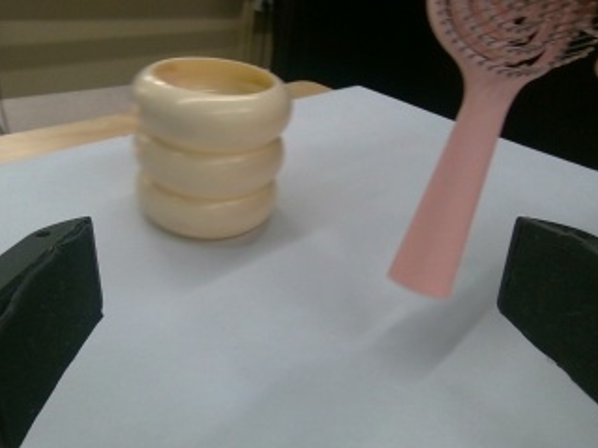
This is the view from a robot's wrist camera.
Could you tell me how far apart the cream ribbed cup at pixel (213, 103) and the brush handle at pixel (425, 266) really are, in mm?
141 millimetres
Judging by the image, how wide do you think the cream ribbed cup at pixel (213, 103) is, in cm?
9.6 centimetres
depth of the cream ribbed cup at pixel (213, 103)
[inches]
8.9 inches
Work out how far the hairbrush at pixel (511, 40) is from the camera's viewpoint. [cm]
17.5 centimetres
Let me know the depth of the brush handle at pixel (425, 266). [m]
0.195 metres
